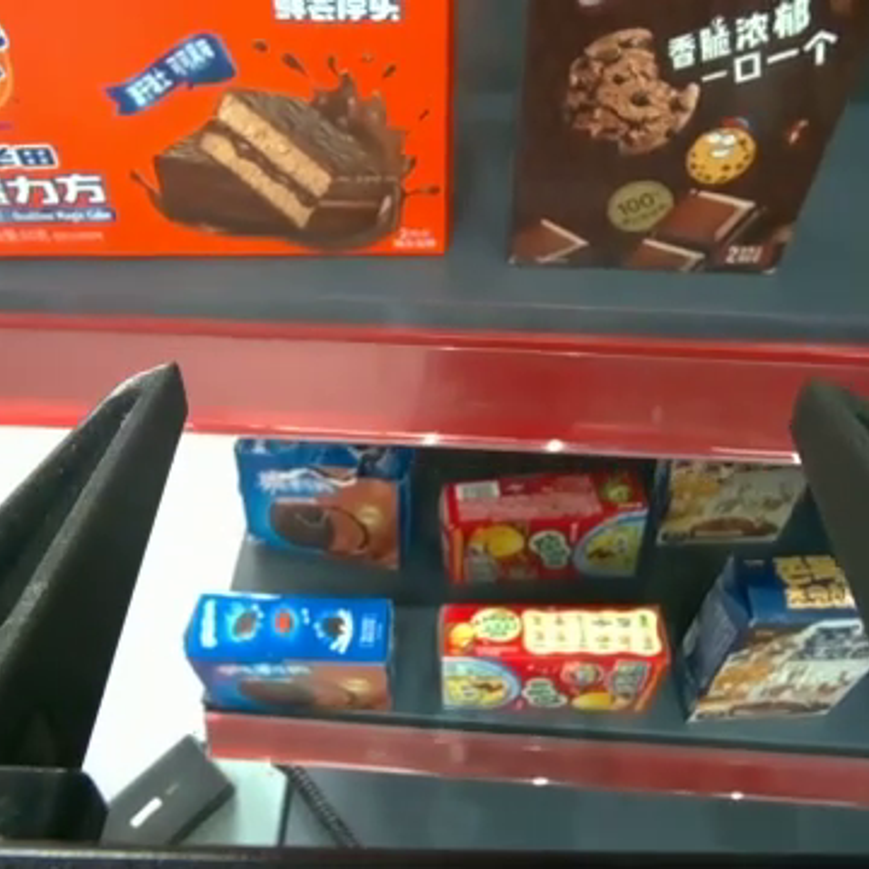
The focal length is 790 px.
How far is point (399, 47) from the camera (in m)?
0.208
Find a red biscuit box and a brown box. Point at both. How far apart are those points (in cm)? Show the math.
Red biscuit box: pixel (529, 655), depth ≈ 51.3 cm
Brown box: pixel (684, 95), depth ≈ 20.7 cm
Offset in the image plane ≈ 22.7 cm
Depth offset = 51.3 − 20.7 = 30.6 cm
Total distance = √(offset in the image plane² + depth offset²) = √(22.7² + 30.6²) = 38.1 cm
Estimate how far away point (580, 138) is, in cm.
21.9
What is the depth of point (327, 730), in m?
0.574
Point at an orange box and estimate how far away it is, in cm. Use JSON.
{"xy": [117, 129], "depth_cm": 22.8}
